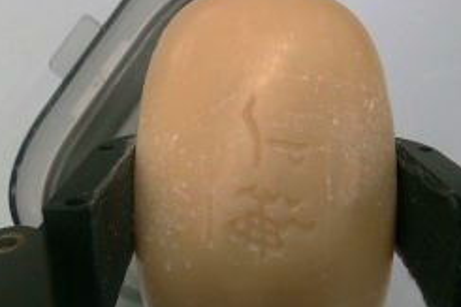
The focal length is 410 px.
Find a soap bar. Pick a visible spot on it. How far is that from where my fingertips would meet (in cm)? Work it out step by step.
Where the fingertips would meet: pixel (253, 157), depth: about 10.8 cm
Soap bar: pixel (266, 151), depth: about 7.9 cm
Forward = object depth - fingertip depth = 7.9 - 10.8 = -2.9 cm
Right of the fingertips: about 0.1 cm
Down from the fingertips: about 0.0 cm
Total distance = sqrt(forward^2 + right^2 + down^2) = sqrt((-2.9)^2 + 0.1^2 + 0.0^2) = 2.9 cm
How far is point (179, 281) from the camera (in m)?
0.08
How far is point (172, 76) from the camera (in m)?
0.09
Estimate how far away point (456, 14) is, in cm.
19.1
